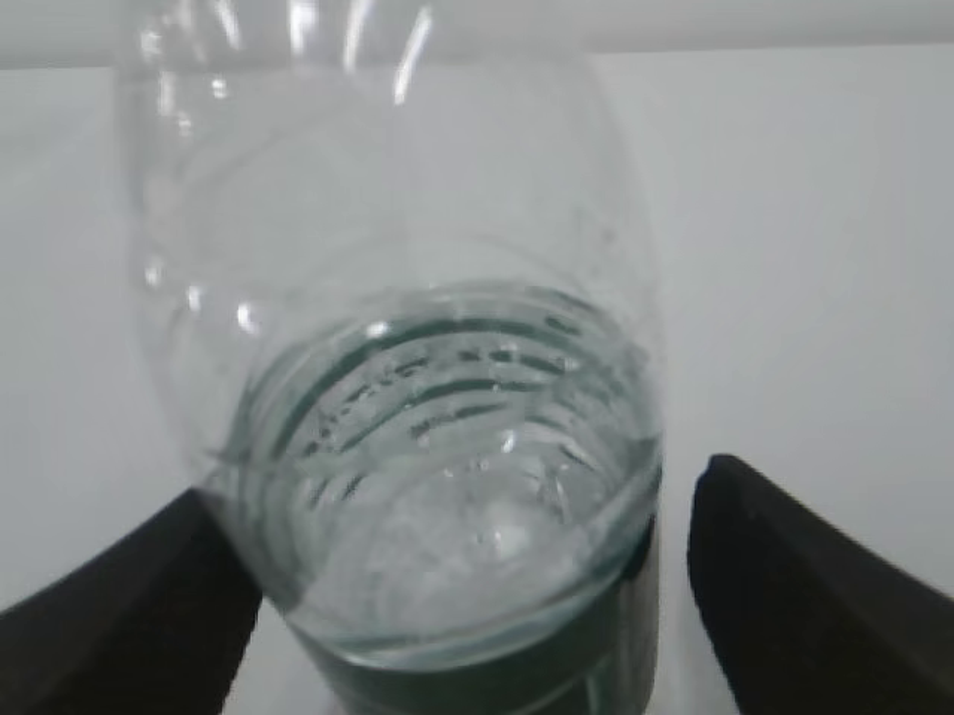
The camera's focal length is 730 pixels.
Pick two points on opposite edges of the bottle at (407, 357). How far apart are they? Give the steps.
Real span ≈ 18.0 cm
Opposite edges: (151, 357), (659, 357)
Span in the image = 659 - 151 = 508 px
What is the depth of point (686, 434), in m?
0.201
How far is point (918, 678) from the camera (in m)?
0.062
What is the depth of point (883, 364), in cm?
21.0
